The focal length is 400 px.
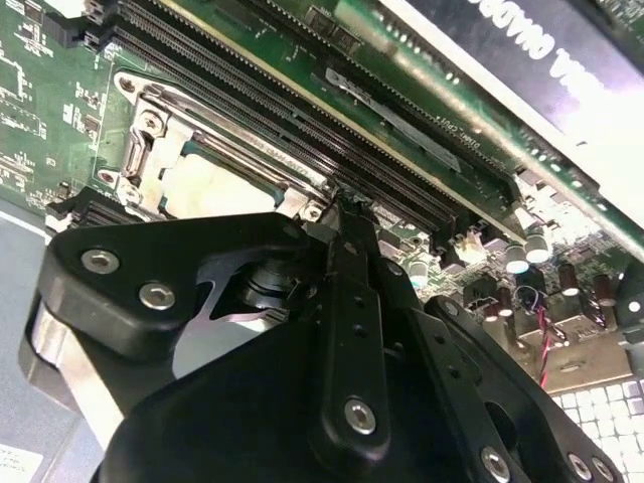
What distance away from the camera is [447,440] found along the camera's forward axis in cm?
6.7

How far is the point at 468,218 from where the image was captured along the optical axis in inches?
5.68

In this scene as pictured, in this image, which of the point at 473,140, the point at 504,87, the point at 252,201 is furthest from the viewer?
the point at 252,201

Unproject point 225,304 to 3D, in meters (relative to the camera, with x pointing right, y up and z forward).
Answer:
(-0.025, -0.017, 0.107)

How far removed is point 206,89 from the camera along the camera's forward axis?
0.131 metres

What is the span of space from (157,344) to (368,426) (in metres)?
0.037

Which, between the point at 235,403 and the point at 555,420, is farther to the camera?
the point at 555,420

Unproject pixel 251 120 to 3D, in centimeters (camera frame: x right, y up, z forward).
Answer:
(-2.4, 4.1, 13.7)

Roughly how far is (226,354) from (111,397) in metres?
0.019

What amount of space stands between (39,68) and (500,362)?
17.8 centimetres

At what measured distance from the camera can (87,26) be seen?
11.2cm

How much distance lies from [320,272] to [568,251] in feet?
0.354

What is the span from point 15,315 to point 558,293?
0.252 m

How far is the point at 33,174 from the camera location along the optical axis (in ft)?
0.617

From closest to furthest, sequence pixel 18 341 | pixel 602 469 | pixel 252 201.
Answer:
pixel 602 469
pixel 252 201
pixel 18 341

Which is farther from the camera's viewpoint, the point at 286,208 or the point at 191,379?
the point at 286,208

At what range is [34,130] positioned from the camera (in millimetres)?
166

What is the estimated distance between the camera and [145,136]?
0.151m

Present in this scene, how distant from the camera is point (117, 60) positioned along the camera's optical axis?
0.436ft

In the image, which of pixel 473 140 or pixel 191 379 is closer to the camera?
pixel 191 379

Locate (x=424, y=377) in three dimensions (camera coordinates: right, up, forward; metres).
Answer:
(0.021, -0.028, 0.080)

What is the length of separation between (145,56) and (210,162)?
0.040 meters

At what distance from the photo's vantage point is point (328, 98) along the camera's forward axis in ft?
0.311
